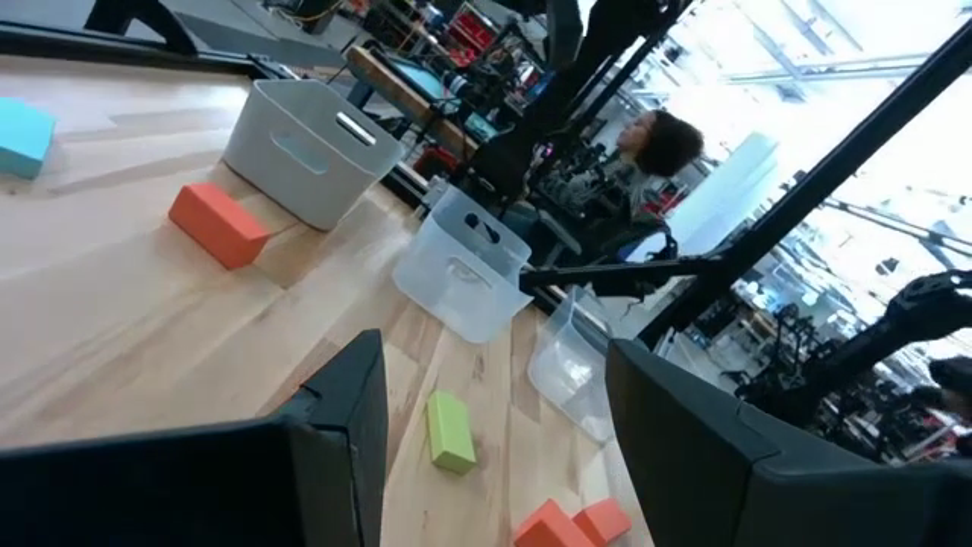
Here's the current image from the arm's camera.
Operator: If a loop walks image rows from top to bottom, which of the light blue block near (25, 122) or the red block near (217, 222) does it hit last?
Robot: the red block
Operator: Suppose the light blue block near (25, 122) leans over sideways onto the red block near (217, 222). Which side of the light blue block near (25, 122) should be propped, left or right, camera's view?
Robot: right
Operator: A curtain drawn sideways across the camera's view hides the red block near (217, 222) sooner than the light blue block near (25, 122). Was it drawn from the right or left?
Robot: right
